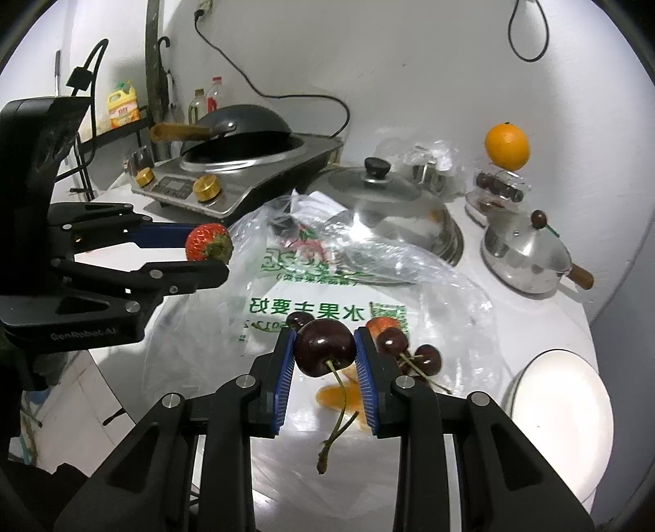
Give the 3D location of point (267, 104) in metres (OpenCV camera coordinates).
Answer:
(-0.174, -0.502, 0.645)

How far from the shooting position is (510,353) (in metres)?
0.216

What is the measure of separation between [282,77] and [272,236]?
0.577 m

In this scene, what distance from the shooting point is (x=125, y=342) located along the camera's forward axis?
8.1 centimetres

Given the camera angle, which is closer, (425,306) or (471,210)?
(425,306)

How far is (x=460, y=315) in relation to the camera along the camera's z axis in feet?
0.685

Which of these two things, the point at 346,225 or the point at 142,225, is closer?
the point at 142,225

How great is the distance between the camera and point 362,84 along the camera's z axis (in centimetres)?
50.6

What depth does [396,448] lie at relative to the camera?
0.154m

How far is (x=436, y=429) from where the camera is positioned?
5.3 centimetres

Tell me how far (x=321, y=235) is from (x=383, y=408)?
0.232 m

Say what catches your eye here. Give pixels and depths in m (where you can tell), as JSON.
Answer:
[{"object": "glossy dark cherry", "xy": [326, 347], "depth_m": 0.106}, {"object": "white plate", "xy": [561, 409]}]

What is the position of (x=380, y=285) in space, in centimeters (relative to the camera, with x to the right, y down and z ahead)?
(6.8, 2.1, 29.6)

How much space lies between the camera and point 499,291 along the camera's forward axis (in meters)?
0.292

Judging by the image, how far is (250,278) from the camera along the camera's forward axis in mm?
254

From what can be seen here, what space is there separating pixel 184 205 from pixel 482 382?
1.375ft

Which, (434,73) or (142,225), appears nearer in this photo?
(142,225)

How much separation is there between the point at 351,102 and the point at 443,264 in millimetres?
530
